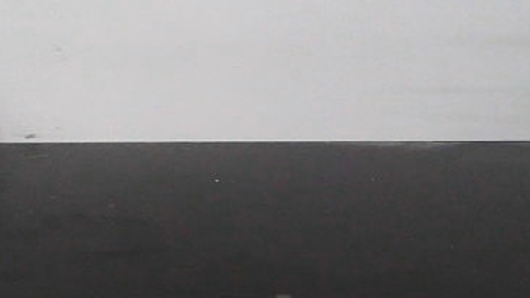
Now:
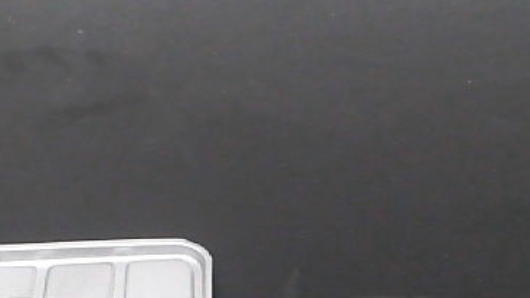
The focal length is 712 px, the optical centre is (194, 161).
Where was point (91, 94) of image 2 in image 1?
[117, 244]
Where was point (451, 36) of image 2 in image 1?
[435, 217]
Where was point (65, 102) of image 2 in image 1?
[94, 249]
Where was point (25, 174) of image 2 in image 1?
[54, 294]
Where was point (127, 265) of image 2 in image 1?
out of view
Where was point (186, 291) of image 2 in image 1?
out of view
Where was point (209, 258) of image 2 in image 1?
out of view
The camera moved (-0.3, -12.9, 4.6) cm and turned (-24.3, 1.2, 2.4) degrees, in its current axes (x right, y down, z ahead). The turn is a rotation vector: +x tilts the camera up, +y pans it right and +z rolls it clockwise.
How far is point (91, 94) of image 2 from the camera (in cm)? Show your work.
Match in image 1: (117, 244)
Lens distortion: small
Without the rotation = (117, 244) rotated by (24.3, -1.2, -2.4) degrees = (95, -62)
Shift in y = -62 - 94 = -156 px
Pixels from centre = -62 - 161 = -223 px
Depth = (focal length * move down - pixels from centre * move ahead) / shift = (712 * (-12.9) - (-223) * 4.6) / (-156) = (-9184.8 - (-1025.8)) / (-156) = -8159 / (-156) = 52.3 cm
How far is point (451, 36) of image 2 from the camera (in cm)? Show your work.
Match in image 1: (435, 217)
Lens distortion: small
Without the rotation = (435, 217) rotated by (24.3, -1.2, -2.4) degrees = (428, -105)
Shift in y = -105 - 36 = -141 px
Pixels from centre = -105 - 161 = -266 px
Depth = (focal length * move down - pixels from centre * move ahead) / shift = (712 * (-12.9) - (-266) * 4.6) / (-141) = (-9184.8 - (-1223.6)) / (-141) = -7961.2 / (-141) = 56.5 cm
